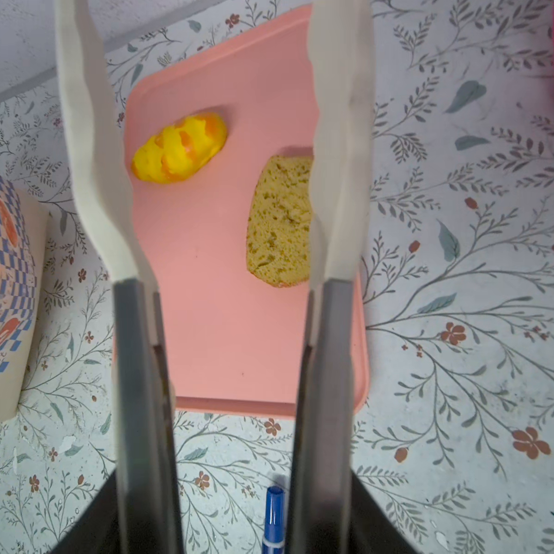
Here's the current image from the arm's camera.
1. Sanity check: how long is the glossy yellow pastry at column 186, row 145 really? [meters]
I'd guess 0.113 meters.
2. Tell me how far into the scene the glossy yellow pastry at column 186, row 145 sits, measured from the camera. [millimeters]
I'd estimate 326 millimeters.
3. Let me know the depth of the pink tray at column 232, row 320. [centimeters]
It's about 30.8 centimeters away.
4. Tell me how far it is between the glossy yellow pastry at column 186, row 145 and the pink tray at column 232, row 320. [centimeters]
I get 17.7 centimeters.
